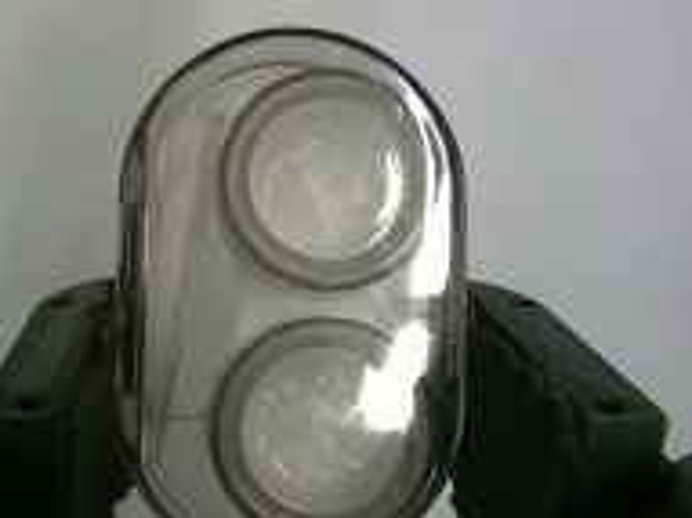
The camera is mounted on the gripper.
The scene depth at the spot at (356, 81) is 0.095 meters.
The depth of the spot at (599, 508) is 0.076 meters.
Judging by eye, the spot at (273, 117) is 0.093 meters from the camera.
The camera is separated from the spot at (168, 59) by 0.223 meters.
In camera coordinates, the spot at (407, 273) has a depth of 0.094 meters.
The range from the camera to the spot at (280, 110) is 0.093 meters.
From the viewpoint of this photo, the spot at (400, 454) is 0.092 meters away.
